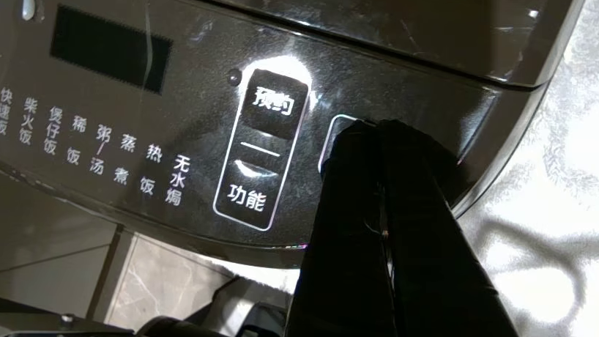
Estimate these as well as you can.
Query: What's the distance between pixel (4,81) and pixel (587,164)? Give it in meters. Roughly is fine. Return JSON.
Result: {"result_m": 0.31}
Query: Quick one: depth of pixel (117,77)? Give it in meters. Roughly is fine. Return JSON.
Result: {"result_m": 0.17}
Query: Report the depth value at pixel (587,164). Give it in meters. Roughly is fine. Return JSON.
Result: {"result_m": 0.28}
